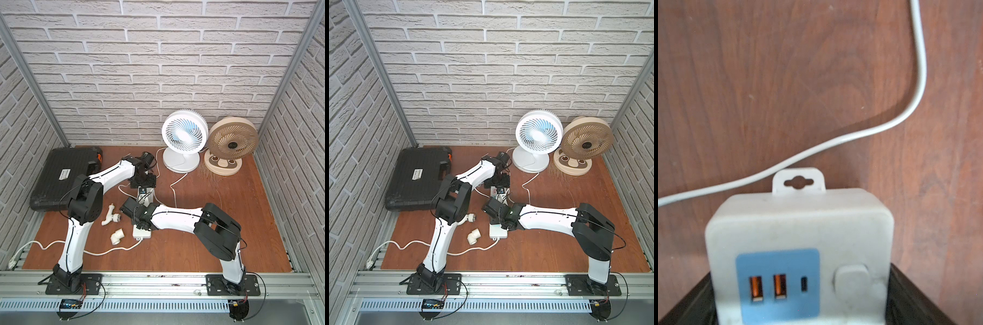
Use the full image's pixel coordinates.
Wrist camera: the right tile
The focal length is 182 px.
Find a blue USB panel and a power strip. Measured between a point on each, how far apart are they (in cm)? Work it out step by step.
Blue USB panel: at (777, 261), depth ≈ 6.7 cm
Power strip: at (799, 222), depth ≈ 6.6 cm
Gap in the image plane ≈ 1.6 cm
Depth gap = 6.7 − 6.6 = 0.1 cm
Straight-line distance = √(gap in the image plane² + depth gap²) = √(1.6² + 0.1²) = 1.6 cm
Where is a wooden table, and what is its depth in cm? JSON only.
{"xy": [689, 84], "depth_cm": 8.3}
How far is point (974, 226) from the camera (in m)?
0.117
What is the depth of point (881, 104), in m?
0.094
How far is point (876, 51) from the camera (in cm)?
8.8
